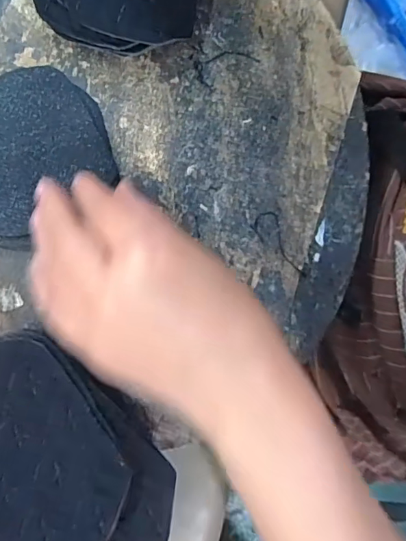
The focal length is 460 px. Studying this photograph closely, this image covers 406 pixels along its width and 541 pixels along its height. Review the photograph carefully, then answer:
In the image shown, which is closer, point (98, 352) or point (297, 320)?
point (98, 352)

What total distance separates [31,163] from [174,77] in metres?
0.113

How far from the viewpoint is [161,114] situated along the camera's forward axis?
0.289 m

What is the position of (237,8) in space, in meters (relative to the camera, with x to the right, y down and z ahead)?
(0.025, -0.186, 0.299)

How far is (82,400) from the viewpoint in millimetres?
247

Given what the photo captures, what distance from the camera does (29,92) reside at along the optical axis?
0.265 meters

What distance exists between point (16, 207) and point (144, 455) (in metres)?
0.153

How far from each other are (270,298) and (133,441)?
11.3cm

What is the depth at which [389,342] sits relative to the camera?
0.345 metres

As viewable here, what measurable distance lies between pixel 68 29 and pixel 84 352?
0.653ft

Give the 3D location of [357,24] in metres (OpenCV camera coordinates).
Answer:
(0.342, -0.556, 0.998)

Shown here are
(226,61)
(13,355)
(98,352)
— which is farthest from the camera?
(226,61)

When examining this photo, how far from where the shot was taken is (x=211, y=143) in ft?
0.967

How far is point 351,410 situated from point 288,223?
16.6 cm

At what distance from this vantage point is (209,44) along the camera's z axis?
29.6cm

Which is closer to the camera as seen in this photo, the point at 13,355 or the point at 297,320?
the point at 13,355

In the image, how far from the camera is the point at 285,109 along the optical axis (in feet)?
0.997

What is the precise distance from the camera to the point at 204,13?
296 millimetres

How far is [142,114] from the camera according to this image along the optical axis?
0.939 ft

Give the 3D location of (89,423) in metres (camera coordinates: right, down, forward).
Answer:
(-0.060, 0.074, 0.246)

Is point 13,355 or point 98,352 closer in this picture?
point 98,352

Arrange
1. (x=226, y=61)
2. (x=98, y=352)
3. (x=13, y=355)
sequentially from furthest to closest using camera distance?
(x=226, y=61), (x=13, y=355), (x=98, y=352)

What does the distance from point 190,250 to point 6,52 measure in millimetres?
191
